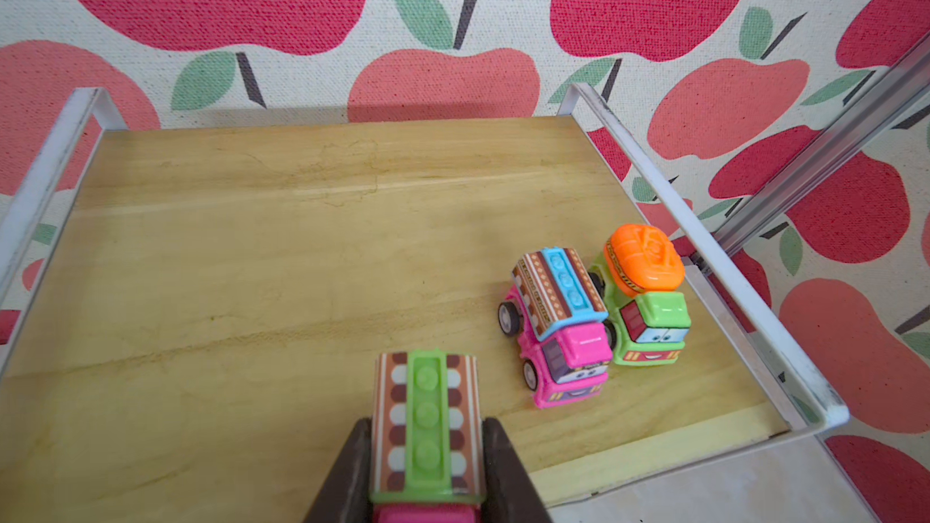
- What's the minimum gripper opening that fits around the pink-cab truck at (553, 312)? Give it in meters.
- 0.035 metres.
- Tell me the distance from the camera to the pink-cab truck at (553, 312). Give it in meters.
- 0.138 metres.
